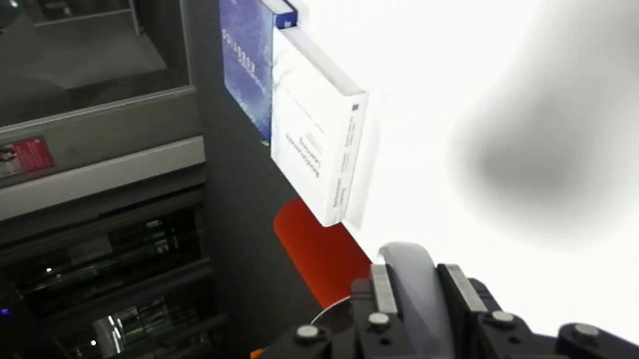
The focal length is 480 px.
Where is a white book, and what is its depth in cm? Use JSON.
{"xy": [317, 97], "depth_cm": 63.0}
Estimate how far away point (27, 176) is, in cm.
359.5
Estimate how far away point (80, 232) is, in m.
4.271
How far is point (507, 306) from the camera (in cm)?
50.2
